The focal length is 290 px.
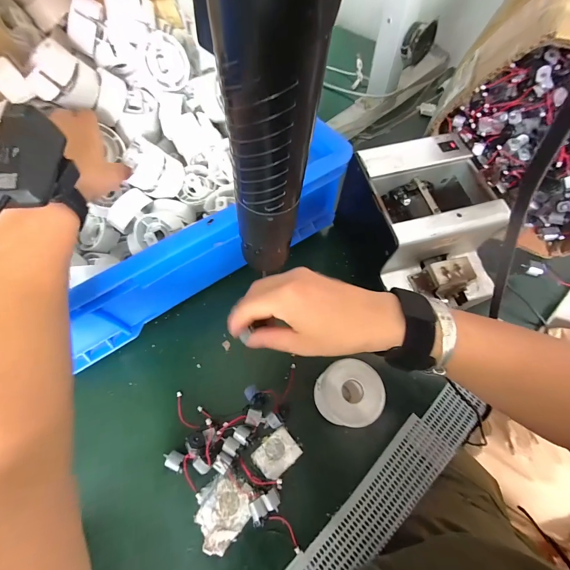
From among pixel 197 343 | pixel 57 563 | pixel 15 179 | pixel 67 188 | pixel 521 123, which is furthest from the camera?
pixel 521 123

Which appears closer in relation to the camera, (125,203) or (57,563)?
(57,563)

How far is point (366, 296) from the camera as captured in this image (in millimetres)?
217

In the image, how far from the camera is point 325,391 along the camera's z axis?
29.5 cm

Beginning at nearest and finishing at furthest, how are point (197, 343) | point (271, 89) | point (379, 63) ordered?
1. point (271, 89)
2. point (197, 343)
3. point (379, 63)

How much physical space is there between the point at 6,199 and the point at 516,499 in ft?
3.800

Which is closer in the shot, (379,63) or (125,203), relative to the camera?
(125,203)

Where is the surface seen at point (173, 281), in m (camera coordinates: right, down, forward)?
(-0.151, -0.006, 0.382)

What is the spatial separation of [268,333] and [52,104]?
345mm

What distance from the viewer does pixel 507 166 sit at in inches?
17.39

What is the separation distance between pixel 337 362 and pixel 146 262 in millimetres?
216

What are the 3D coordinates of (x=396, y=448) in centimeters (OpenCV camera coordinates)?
(12.6, 18.4, 32.9)

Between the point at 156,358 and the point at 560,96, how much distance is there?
2.069 ft

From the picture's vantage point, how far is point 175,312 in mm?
384

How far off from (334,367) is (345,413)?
45 millimetres

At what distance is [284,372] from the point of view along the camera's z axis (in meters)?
0.358

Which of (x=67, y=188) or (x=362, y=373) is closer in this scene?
(x=67, y=188)

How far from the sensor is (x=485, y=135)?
1.464ft

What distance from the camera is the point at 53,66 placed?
0.294 metres

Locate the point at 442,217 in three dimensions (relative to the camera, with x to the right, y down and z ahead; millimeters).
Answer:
(153, -66, 277)

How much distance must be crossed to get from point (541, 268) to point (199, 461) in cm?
50.8

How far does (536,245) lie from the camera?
436 millimetres

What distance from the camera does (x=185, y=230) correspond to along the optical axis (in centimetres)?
27.7
